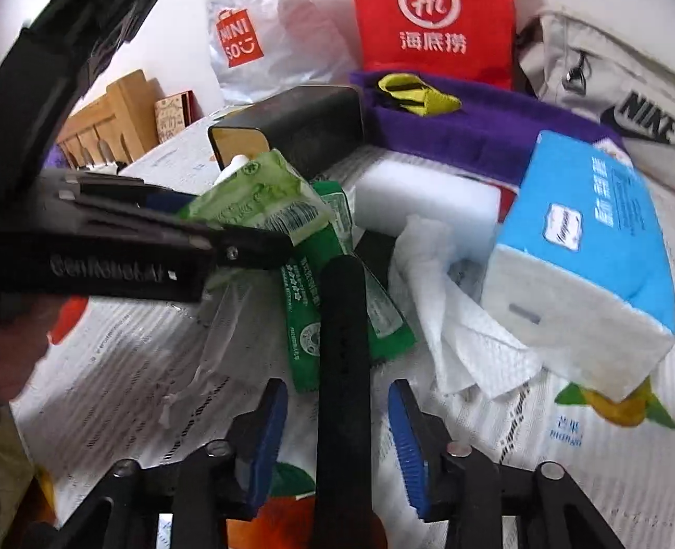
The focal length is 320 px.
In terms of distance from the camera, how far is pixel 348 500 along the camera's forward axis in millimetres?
87

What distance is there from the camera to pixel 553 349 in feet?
0.368

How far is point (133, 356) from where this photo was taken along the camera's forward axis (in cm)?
15.3

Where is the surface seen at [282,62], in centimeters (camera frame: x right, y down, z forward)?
(-8.2, -32.3, 40.5)

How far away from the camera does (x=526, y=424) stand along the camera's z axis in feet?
0.344

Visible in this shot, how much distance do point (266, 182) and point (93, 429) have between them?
16.4 cm

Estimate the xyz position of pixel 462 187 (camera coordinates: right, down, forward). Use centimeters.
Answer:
(7.3, -5.2, 17.3)

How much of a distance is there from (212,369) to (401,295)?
98 mm

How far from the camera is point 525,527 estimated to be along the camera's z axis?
0.145 ft

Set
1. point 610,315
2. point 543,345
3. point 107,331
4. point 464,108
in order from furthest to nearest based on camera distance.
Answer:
point 464,108
point 107,331
point 543,345
point 610,315

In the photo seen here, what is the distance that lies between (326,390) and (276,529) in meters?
0.059

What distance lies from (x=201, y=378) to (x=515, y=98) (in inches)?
17.96

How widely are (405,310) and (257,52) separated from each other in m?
0.460

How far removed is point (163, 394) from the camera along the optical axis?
13.5 centimetres

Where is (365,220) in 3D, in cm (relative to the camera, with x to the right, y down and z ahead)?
(1.7, -3.2, 18.8)

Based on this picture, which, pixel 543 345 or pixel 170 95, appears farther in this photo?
pixel 170 95

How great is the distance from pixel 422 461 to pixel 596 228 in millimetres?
114

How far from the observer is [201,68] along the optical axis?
0.669 metres

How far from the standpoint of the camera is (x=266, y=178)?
0.153 meters

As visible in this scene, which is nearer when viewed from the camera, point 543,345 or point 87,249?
point 87,249

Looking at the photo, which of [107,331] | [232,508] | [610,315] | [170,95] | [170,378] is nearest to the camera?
[232,508]

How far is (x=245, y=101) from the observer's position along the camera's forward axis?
0.500m

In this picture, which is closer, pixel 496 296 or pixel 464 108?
pixel 496 296
